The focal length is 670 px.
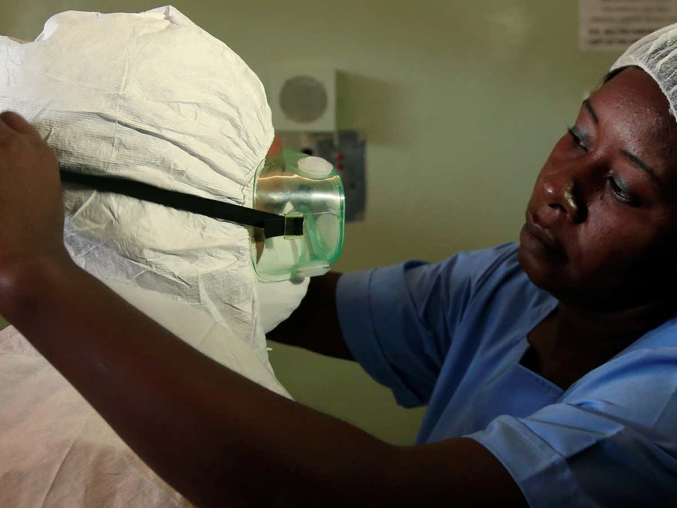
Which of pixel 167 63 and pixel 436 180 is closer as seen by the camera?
pixel 167 63

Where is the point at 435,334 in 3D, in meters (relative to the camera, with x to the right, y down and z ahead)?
(0.15, 0.12, 1.03)

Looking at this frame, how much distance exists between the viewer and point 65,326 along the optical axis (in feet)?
1.49

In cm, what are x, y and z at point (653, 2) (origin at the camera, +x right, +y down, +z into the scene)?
(70, -56, 147)

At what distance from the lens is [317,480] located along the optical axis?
49 centimetres

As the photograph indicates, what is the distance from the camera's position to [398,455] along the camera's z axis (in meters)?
0.54

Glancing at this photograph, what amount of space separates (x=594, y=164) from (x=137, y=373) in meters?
0.55

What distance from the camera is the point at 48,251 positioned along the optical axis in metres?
0.48

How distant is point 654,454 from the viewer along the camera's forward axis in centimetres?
58

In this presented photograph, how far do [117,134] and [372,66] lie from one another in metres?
0.95

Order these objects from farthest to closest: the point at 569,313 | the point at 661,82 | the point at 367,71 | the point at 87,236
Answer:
the point at 367,71, the point at 569,313, the point at 661,82, the point at 87,236

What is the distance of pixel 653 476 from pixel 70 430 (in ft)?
1.69

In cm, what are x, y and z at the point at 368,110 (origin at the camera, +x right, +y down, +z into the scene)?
(7, -31, 146)

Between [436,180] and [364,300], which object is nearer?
[364,300]

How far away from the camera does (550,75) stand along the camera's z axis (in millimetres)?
1485

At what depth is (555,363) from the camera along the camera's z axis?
0.88 metres

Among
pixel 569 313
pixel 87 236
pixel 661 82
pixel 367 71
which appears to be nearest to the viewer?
pixel 87 236

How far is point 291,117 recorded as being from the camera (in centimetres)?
142

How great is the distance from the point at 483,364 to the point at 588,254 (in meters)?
0.24

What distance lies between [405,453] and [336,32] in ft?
3.53

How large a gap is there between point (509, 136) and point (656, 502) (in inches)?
41.1

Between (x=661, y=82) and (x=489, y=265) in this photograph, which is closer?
(x=661, y=82)

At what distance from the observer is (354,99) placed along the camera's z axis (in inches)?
57.1
